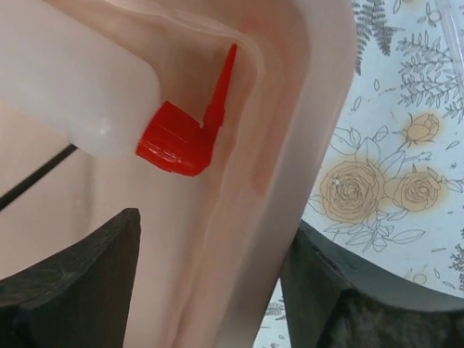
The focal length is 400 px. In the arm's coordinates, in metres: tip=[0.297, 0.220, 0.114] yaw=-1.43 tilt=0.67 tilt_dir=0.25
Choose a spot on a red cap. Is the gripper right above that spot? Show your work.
Red cap: pixel (176, 142)
Where the gripper would land: (223, 163)
Offset right in the picture ≈ -0.023 m
Offset up in the picture ≈ 0.018 m
Picture right, in the arm's axes = (cos(yaw), sin(yaw)) = (cos(-1.43), sin(-1.43)) = (0.140, -0.990)
Picture up, in the arm's axes = (-sin(yaw), cos(yaw)) = (0.990, 0.140)
Move = offset right × picture right + offset up × picture up = -0.023 × (0.140, -0.990) + 0.018 × (0.990, 0.140) = (0.015, 0.025) m
Target = tip + move = (0.297, 0.220) + (0.015, 0.025) = (0.312, 0.245) m
Length of the move = √(0.015² + 0.025²) = 0.029 m
Lined up (within 0.02 m)? 0.029 ≥ 0.02, so no
